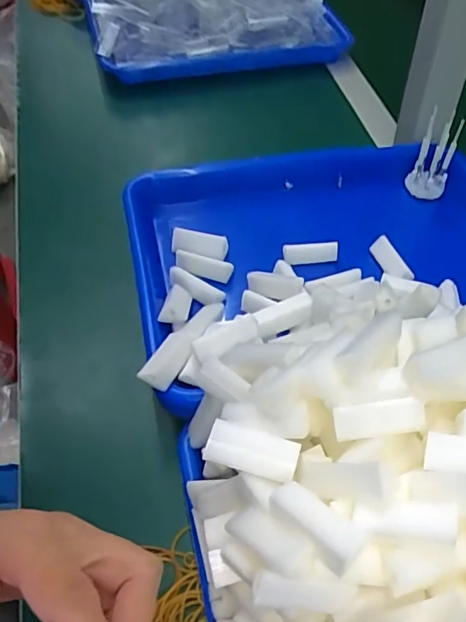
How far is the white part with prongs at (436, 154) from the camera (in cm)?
47.5
